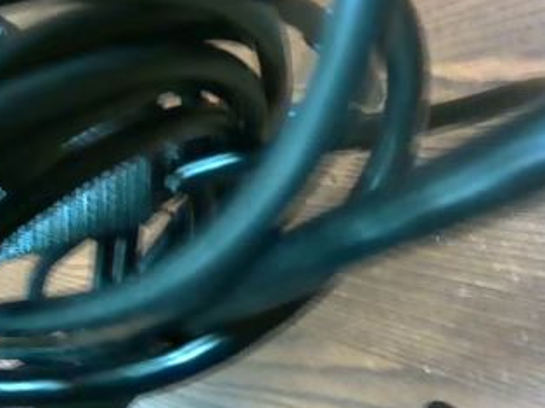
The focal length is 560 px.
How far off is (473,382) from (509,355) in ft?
0.069

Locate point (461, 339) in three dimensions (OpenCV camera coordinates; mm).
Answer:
(88, 65, 280)

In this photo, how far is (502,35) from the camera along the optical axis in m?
0.305

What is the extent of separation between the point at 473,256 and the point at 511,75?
0.092 m

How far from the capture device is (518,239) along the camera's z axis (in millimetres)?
274

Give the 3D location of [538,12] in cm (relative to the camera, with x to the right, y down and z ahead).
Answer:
(12.7, -9.2, 29.5)

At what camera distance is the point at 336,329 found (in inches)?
12.98

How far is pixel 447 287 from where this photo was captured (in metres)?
0.291

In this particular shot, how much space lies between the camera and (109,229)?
94 mm

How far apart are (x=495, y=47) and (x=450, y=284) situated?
0.123 meters

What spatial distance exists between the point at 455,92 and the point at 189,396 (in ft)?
0.876

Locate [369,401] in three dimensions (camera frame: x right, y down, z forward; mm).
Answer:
(50, 105, 304)

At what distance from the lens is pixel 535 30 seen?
294mm

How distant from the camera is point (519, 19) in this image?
11.85 inches

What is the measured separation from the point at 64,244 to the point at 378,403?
0.246 m

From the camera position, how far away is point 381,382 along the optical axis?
302 millimetres

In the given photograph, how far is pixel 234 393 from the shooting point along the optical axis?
37.2 cm
